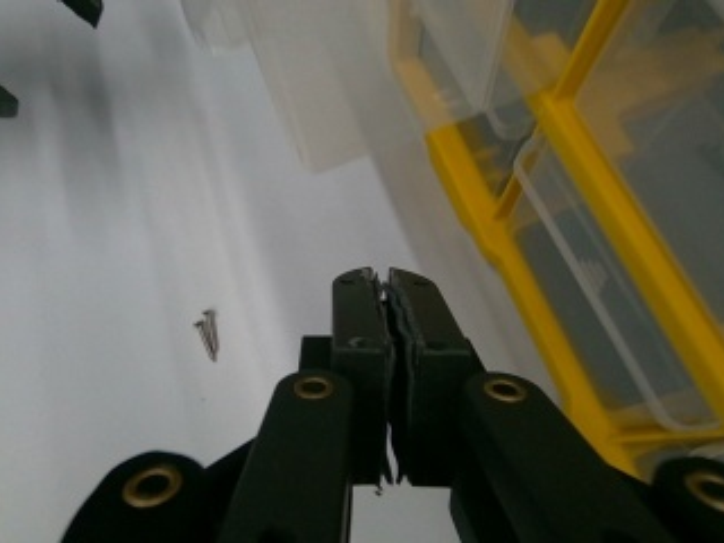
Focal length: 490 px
Work out how far the spot at (220, 263) is from the camera's viewpoint. Give it in inches. No need to be exact.
12 inches

Work out how far the spot at (535, 401) is from the camera's viewpoint. Give it in inches. No need to be exact.
3 inches

Work out how far the spot at (713, 250) is from the camera's viewpoint. Give it in inches. No need to be exact.
6 inches

Work out how far the spot at (406, 385) is from the camera's viewpoint. Give it in inches. No need to be exact.
3 inches

Work out how far the spot at (121, 424) is from the camera's viewpoint. Give it in inches. No need to be exact.
10 inches

Work out how far the spot at (234, 392) is from the camera's viewpoint. Give it in inches. No need to be exact.
11 inches

Camera-to-spot at (372, 132) range, in inches? No need to be exact.
7 inches

distance from the spot at (121, 424) to the spot at (372, 132), in inches? No need to be exact.
8 inches

